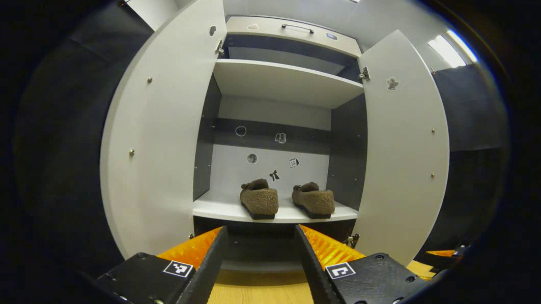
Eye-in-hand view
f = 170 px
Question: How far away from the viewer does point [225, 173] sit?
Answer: 63.5 centimetres

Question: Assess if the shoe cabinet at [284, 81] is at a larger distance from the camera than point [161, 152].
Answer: yes

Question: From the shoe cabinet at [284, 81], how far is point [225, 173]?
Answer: 45.3 centimetres

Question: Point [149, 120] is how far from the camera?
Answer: 15.9 centimetres

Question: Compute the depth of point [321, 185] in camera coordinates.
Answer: 70.8 centimetres

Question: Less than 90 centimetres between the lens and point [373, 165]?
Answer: yes

